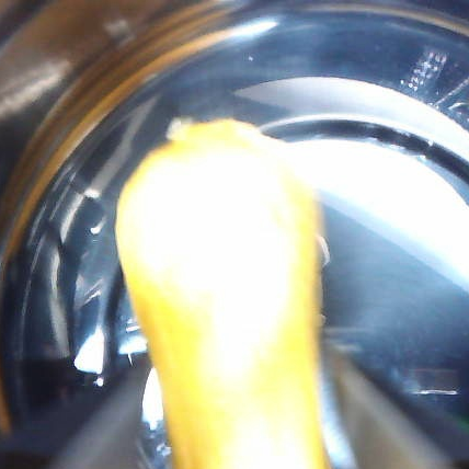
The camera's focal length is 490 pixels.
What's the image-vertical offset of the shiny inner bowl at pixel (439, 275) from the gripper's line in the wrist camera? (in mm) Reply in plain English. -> The up/down offset of the shiny inner bowl at pixel (439, 275) from the tool axis, in the tool frame, is 11 millimeters up.
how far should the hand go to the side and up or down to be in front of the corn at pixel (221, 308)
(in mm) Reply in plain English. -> For the TCP to aim directly at the corn at pixel (221, 308), the required in-plane correction is 6 millimeters left and 27 millimeters up.
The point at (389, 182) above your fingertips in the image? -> Yes.
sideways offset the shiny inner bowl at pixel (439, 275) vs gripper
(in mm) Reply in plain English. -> The off-center distance of the shiny inner bowl at pixel (439, 275) from the gripper centerline is 60 millimeters right.
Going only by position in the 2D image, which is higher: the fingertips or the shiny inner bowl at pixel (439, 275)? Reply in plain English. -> The shiny inner bowl at pixel (439, 275) is higher in the 2D image.
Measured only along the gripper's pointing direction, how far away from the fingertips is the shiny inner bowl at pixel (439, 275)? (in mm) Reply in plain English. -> In the pointing direction, the distance still to close between the jaws and the shiny inner bowl at pixel (439, 275) is 30 millimeters.
